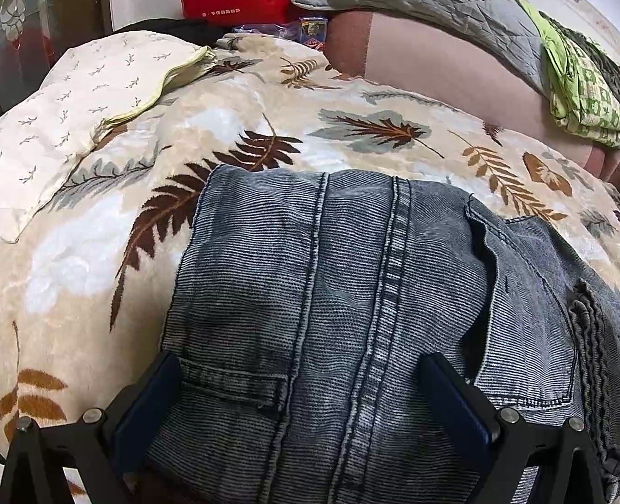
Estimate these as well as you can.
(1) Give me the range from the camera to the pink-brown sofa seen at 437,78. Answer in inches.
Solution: From the lens, the pink-brown sofa seen at 437,78 is about 18.3 inches away.
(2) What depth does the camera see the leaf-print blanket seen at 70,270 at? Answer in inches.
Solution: From the lens, the leaf-print blanket seen at 70,270 is about 5.1 inches away.
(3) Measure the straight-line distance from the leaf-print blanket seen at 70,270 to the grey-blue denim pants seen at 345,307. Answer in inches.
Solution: A straight line from the leaf-print blanket seen at 70,270 to the grey-blue denim pants seen at 345,307 would be 6.4 inches long.
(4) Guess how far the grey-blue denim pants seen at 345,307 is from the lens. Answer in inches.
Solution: The scene depth at the grey-blue denim pants seen at 345,307 is 4.0 inches.
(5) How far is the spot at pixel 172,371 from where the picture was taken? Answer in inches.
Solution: The spot at pixel 172,371 lies at roughly 3.4 inches from the camera.
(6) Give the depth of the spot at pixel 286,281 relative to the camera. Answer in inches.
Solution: The scene depth at the spot at pixel 286,281 is 4.2 inches.
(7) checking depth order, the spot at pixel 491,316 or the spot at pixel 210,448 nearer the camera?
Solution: Between the spot at pixel 491,316 and the spot at pixel 210,448, the lens is nearest to the spot at pixel 210,448.
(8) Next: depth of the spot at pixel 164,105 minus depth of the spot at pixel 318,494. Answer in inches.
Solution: Behind the spot at pixel 318,494, at a greater camera distance, sits the spot at pixel 164,105, by 9.7 inches.
